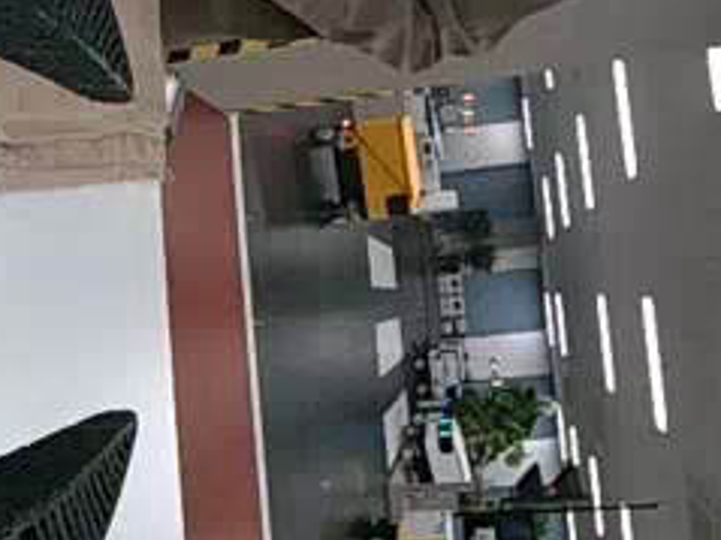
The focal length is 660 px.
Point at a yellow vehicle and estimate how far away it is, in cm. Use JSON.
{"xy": [363, 158], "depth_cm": 479.1}
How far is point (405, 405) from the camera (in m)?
8.164
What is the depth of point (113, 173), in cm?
55.5
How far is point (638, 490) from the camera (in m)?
7.499
